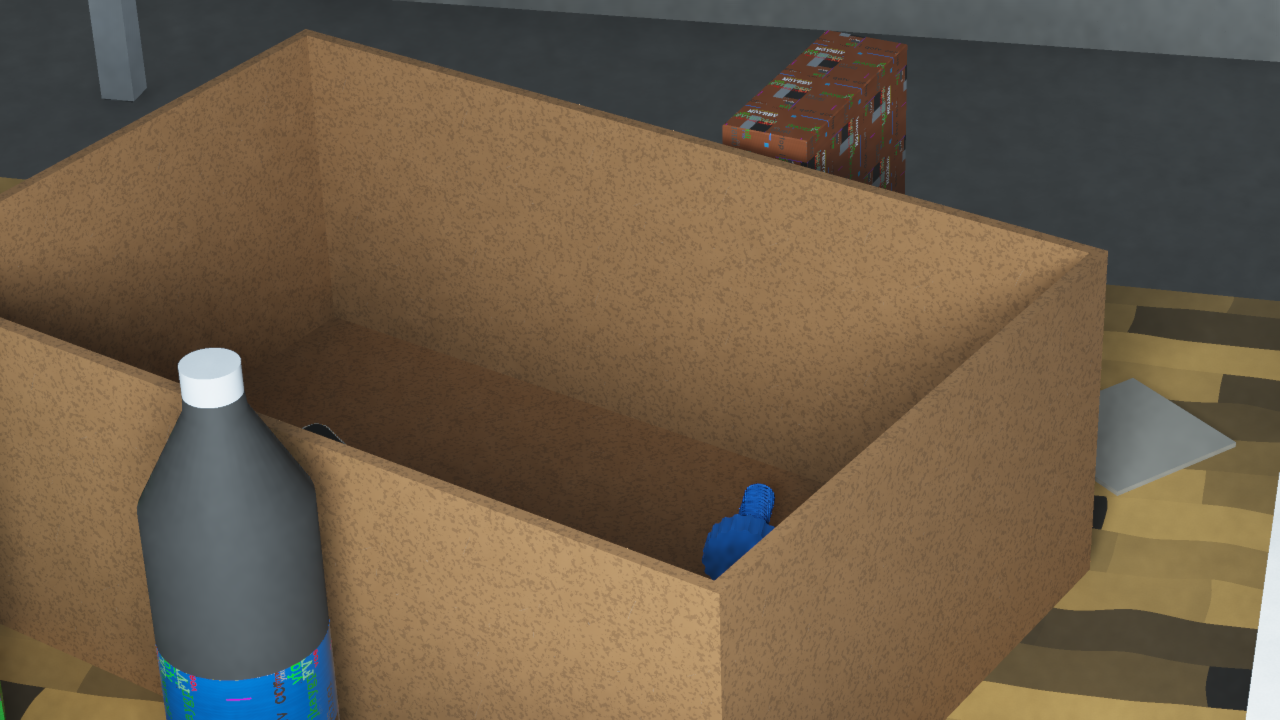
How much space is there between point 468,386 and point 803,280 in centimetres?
29.1

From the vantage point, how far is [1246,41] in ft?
13.44

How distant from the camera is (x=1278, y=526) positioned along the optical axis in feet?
4.16

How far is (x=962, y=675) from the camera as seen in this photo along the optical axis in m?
1.64

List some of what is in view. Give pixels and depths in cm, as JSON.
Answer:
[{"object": "tile", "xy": [1148, 437], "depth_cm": 188.1}]

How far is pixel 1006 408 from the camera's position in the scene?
1.59 meters

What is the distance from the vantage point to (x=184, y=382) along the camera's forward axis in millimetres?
1384

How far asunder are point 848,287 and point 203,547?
0.52 metres

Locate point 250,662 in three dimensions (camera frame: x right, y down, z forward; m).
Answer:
(-0.192, 0.149, 1.428)

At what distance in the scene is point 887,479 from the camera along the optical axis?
1489mm

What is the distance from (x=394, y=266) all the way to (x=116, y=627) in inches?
16.05

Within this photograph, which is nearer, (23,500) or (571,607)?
(571,607)

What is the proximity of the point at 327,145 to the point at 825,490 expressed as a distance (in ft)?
2.14

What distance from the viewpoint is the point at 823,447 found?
1.83m

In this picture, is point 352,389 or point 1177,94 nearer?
point 352,389

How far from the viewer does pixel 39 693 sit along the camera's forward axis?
168.6 centimetres

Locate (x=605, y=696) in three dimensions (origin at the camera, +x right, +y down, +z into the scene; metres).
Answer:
(-0.017, 0.169, 1.451)

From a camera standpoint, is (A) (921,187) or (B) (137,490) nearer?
(B) (137,490)
